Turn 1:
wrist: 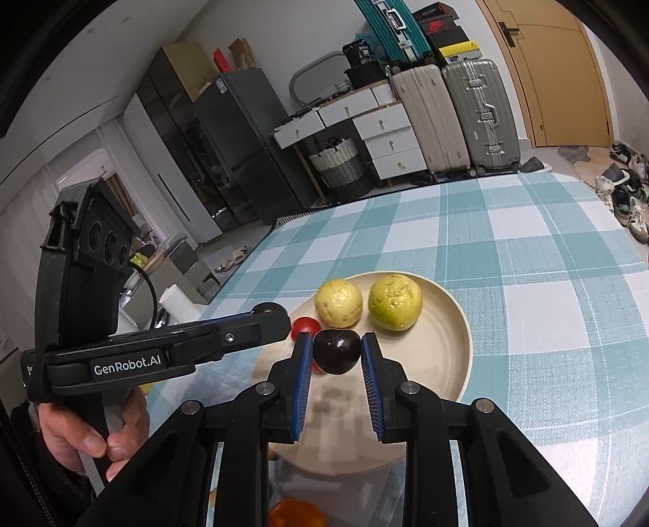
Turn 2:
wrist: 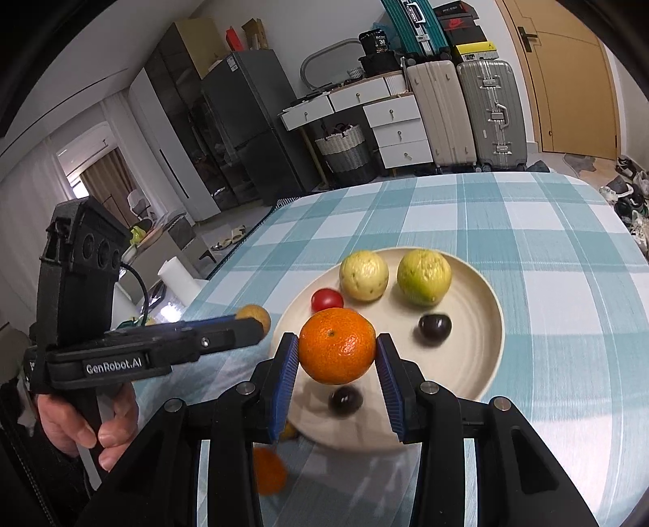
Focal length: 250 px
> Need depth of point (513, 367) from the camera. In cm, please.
It's about 15cm away.
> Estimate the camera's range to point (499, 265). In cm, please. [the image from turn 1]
The depth is 23cm.
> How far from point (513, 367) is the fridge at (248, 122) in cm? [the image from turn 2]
About 236cm apart.
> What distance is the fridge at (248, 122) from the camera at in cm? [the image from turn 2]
Depth: 177cm.
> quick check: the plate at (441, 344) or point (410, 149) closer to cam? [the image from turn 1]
It's the plate at (441, 344).
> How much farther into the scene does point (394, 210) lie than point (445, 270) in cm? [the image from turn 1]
It's 16cm farther away.
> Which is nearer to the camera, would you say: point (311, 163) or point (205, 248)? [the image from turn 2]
Should be point (205, 248).
